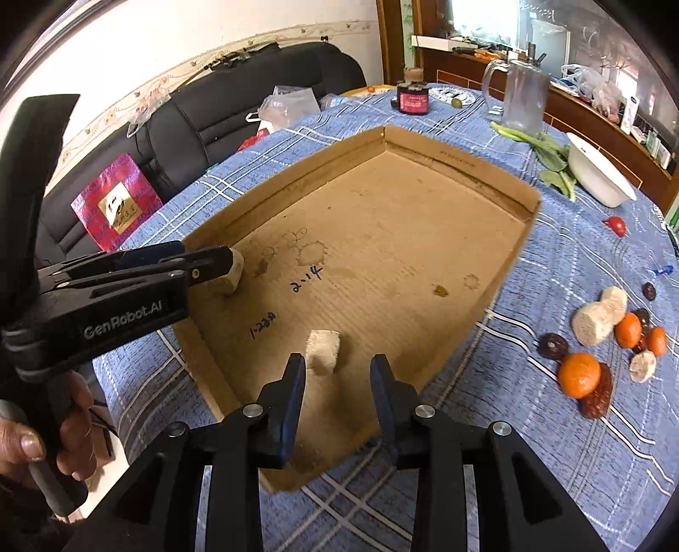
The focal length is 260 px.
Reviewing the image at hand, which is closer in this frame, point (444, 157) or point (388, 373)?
point (388, 373)

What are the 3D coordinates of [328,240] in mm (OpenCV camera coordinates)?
(-6, -45, 218)

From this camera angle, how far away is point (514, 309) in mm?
164

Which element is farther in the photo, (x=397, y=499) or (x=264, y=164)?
(x=264, y=164)

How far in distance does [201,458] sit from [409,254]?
0.625 ft

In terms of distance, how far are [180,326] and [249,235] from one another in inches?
4.65

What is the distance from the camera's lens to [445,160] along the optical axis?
24.0 centimetres

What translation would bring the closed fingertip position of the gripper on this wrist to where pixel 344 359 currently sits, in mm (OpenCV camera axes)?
(4, 6, 34)

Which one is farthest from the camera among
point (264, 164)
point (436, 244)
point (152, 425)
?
point (264, 164)

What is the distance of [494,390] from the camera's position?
137mm

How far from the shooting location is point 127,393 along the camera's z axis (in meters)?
0.154

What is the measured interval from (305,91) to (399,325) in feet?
2.955

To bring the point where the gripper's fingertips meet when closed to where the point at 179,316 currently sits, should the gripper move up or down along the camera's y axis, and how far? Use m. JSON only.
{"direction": "up", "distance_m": 0.027}

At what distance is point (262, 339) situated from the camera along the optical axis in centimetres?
17.7

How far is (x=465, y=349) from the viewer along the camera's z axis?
157 mm

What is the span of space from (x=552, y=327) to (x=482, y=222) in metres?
0.116

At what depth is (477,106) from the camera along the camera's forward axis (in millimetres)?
387

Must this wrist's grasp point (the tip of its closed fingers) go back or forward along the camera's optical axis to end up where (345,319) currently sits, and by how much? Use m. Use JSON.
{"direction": "forward", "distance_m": 0.048}

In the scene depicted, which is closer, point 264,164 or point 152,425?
point 152,425

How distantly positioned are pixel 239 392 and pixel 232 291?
0.266 ft

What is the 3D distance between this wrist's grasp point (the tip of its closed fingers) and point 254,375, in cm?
6.8

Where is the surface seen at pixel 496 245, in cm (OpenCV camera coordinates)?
(14.3, -4.2, 19.7)

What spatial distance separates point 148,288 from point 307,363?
3.70 inches

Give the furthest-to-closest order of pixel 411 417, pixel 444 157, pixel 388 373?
pixel 444 157
pixel 388 373
pixel 411 417

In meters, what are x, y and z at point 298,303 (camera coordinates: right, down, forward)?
(-0.027, 0.008, 0.188)

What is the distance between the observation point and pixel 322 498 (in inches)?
4.61

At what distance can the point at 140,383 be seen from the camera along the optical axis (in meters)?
0.160
